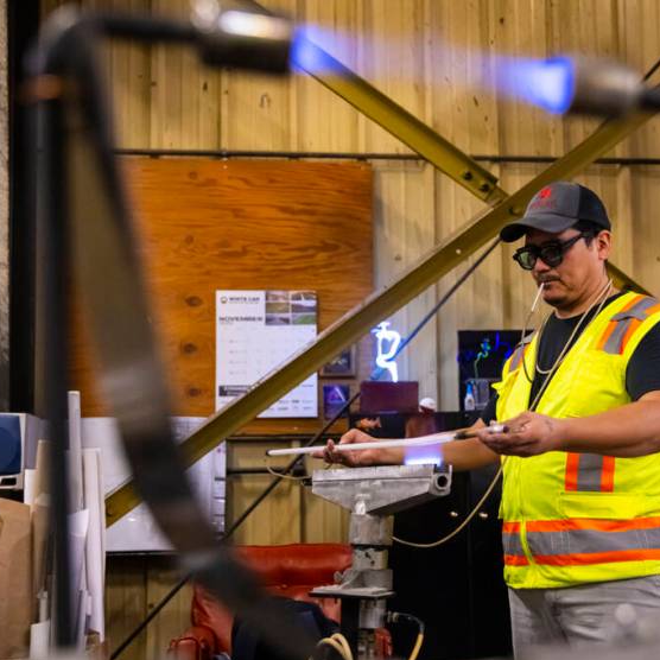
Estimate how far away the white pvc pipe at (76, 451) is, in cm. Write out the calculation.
Edges: (74, 390), (76, 511)
Physical size ~ 39.4 cm
Size in pixels = sqrt((76 - 74)**2 + (511 - 390)**2) = 121 px
Focal length ~ 920 px
Distance from the camera = focal length * physical size / size in pixels = 920 * 39.4 / 121 = 299.6 cm
